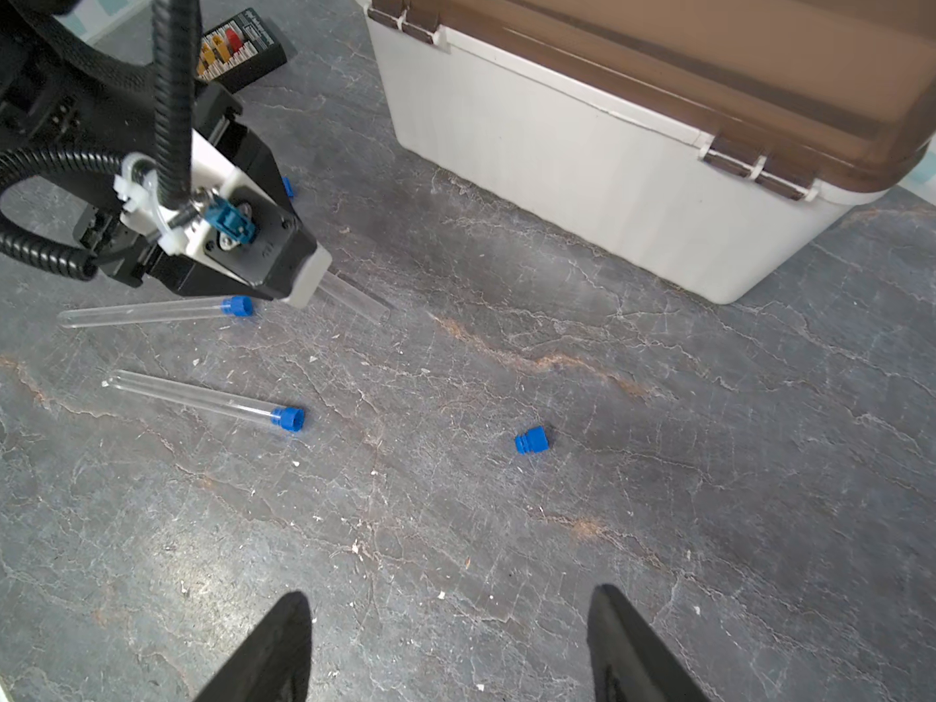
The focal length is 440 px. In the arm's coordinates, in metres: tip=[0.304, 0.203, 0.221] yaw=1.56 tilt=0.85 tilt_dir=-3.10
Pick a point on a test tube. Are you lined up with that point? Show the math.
Test tube: at (252, 410)
Going straight down, the gripper lands at: (460, 589)
Offset right in the picture ≈ -0.158 m
Offset up in the picture ≈ 0.114 m
Picture right, in the arm's axes = (cos(yaw), sin(yaw)) = (cos(1.56), sin(1.56)) = (0.011, 1.000)
Picture up, in the arm's axes = (-sin(yaw), cos(yaw)) = (-1.000, 0.011)
Move = offset right × picture right + offset up × picture up = -0.158 × (0.011, 1.000) + 0.114 × (-1.000, 0.011) = (-0.116, -0.157) m
Goal = tip + move = (0.304, 0.203) + (-0.116, -0.157) = (0.188, 0.046) m
Distance to move = √((-0.116)² + (-0.157)²) = 0.195 m
Lined up (within 0.02 m)? 0.195 ≥ 0.02, so no
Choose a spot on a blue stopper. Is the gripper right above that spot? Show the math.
Blue stopper: at (529, 443)
Going straight down, the gripper lands at: (460, 589)
Offset right in the picture ≈ 0.049 m
Offset up in the picture ≈ 0.089 m
Picture right, in the arm's axes = (cos(yaw), sin(yaw)) = (cos(1.56), sin(1.56)) = (0.011, 1.000)
Picture up, in the arm's axes = (-sin(yaw), cos(yaw)) = (-1.000, 0.011)
Move = offset right × picture right + offset up × picture up = 0.049 × (0.011, 1.000) + 0.089 × (-1.000, 0.011) = (-0.088, 0.050) m
Goal = tip + move = (0.304, 0.203) + (-0.088, 0.050) = (0.216, 0.253) m
Distance to move = √((-0.088)² + 0.050²) = 0.101 m
Lined up (within 0.02 m)? 0.101 ≥ 0.02, so no
